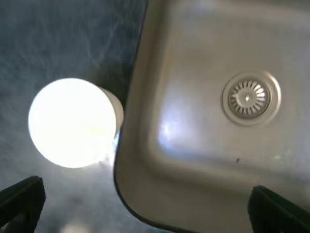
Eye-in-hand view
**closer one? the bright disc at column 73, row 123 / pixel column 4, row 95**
The bright disc at column 73, row 123.

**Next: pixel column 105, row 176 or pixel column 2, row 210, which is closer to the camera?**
Pixel column 2, row 210.

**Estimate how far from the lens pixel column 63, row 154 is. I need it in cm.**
16.5 cm.

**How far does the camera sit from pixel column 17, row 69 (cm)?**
24.9 cm.

